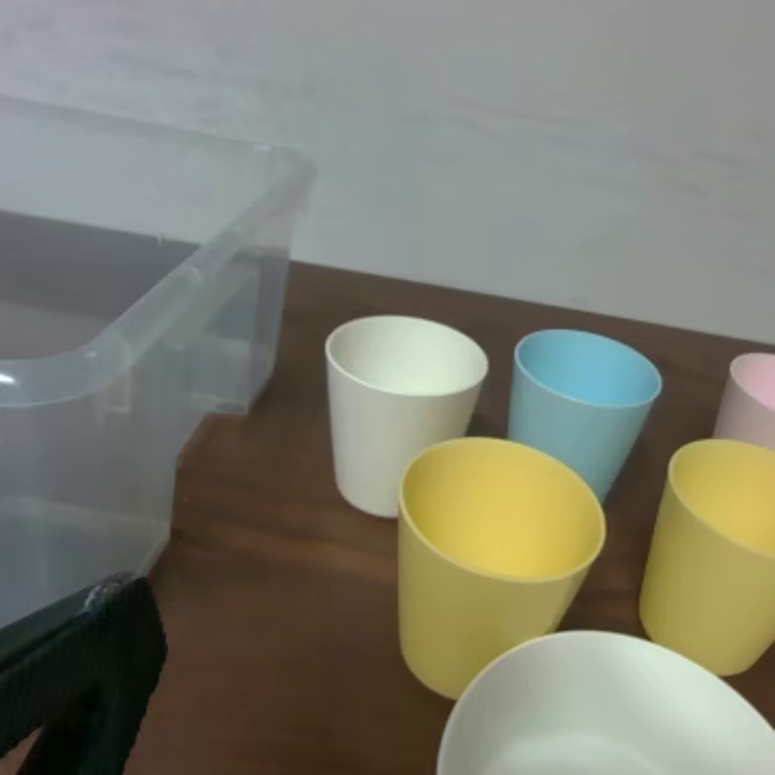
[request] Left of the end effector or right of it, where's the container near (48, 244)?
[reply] Left.
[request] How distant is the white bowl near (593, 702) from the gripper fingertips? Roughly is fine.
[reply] Approx. 18 cm.
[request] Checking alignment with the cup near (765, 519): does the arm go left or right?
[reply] Right.
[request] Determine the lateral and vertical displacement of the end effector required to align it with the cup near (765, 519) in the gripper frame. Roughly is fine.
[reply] 13 cm right / 12 cm down.
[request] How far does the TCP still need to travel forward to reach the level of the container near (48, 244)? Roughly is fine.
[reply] Approx. 33 cm.
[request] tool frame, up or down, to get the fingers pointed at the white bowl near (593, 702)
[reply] Down.
